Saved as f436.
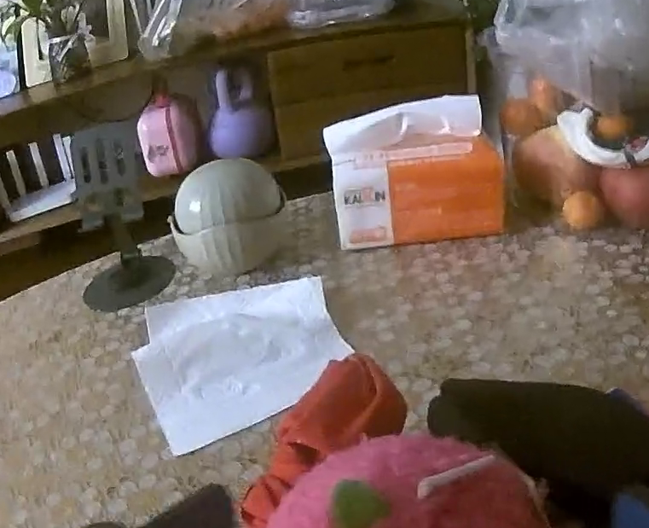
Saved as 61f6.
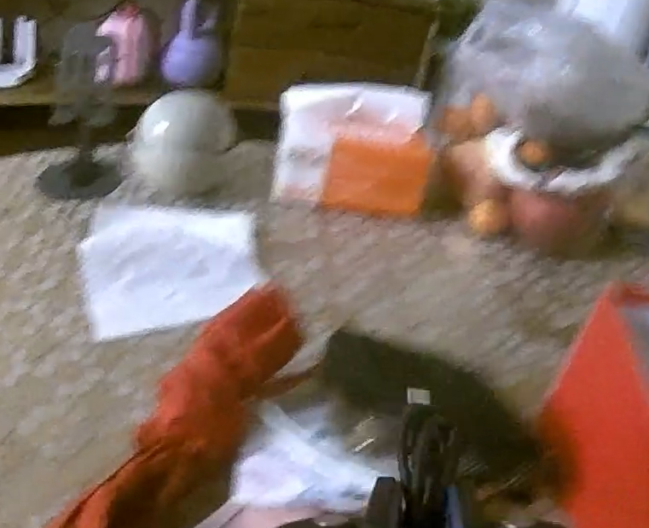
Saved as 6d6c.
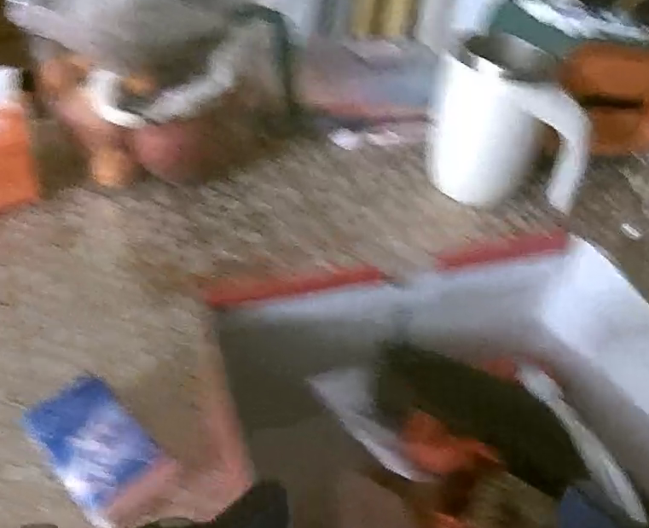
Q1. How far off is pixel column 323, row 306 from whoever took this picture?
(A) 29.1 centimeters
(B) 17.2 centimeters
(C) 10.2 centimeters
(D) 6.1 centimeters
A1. (A)

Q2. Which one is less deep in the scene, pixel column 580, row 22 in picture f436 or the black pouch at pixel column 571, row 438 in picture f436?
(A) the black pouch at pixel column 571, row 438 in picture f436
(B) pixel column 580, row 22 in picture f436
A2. (A)

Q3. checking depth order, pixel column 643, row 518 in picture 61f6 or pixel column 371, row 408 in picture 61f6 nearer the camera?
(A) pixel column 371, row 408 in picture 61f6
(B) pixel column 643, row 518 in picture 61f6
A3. (B)

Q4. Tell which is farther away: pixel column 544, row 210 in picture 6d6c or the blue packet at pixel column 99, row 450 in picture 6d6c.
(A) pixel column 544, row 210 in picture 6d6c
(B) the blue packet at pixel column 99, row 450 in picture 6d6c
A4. (A)

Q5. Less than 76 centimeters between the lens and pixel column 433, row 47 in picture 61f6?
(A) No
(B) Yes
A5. (A)

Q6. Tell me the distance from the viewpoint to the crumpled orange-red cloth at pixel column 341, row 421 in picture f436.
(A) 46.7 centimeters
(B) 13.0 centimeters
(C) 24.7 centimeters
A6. (C)

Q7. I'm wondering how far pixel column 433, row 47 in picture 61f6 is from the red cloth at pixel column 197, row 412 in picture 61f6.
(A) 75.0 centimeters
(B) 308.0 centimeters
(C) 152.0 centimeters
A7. (C)

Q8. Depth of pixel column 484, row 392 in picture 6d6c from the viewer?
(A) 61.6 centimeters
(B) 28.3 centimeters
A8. (B)

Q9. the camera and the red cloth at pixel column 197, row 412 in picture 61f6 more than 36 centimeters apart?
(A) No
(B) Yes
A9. (A)

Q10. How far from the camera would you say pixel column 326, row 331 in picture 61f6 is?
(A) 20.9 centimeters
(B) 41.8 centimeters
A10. (B)

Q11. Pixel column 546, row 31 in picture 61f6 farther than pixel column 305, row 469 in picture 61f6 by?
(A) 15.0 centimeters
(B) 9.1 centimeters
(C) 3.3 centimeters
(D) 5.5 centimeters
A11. (A)

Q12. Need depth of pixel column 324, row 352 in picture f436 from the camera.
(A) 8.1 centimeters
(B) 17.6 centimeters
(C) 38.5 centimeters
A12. (C)

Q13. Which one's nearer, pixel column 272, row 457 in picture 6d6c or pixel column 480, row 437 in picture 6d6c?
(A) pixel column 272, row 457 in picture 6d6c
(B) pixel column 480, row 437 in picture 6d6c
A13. (B)

